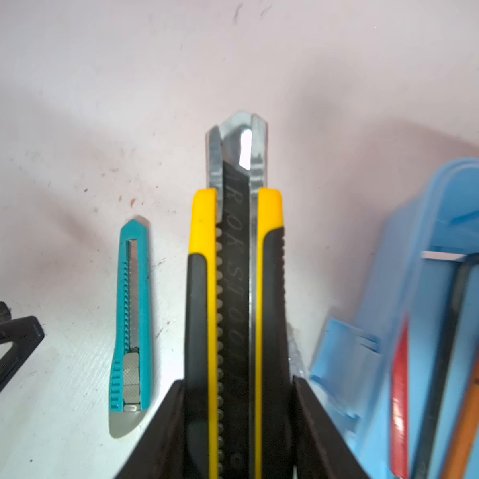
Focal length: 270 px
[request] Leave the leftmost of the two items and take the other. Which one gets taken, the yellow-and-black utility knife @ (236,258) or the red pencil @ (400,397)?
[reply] the red pencil
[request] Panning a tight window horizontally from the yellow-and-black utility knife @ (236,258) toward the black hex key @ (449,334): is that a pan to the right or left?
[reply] right
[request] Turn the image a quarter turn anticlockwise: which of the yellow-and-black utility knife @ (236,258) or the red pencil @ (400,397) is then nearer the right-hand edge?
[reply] the red pencil
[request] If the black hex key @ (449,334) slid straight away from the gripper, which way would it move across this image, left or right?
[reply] right
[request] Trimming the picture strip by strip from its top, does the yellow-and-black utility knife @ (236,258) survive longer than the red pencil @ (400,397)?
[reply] no
